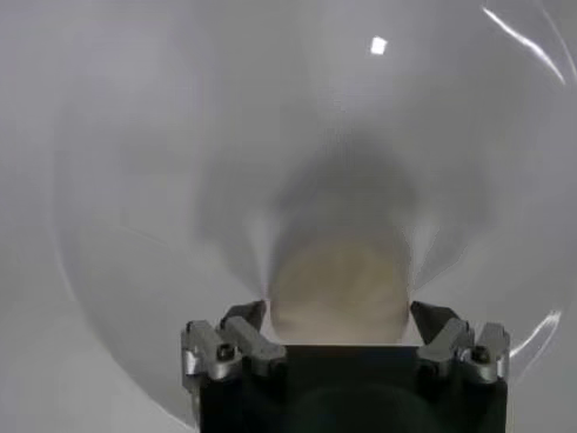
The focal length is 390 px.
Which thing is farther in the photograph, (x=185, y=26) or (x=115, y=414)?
(x=115, y=414)

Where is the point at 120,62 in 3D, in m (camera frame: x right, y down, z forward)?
(-0.093, -0.086, 0.223)

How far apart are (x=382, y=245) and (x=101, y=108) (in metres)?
0.183

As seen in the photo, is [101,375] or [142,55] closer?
[142,55]

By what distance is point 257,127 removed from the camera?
0.236 metres

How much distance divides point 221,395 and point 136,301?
12.4cm

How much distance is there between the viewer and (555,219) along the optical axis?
23.5 centimetres

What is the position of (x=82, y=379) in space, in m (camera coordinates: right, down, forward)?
(-0.126, 0.101, 0.247)

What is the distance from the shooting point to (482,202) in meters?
0.238

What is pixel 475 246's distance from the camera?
0.239m

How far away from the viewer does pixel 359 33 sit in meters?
0.231

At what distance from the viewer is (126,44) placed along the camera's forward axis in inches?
8.68

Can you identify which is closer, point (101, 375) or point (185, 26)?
point (185, 26)

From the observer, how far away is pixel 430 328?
18.5 centimetres

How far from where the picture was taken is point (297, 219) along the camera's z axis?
0.784 ft

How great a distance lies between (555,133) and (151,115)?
24.9 centimetres

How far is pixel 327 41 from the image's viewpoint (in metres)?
0.231

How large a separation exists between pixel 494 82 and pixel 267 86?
0.466 feet

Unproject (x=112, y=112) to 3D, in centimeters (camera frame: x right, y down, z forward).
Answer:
(-10.0, -5.9, 22.8)

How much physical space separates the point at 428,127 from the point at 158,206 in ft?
0.567

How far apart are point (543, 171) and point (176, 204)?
9.12 inches
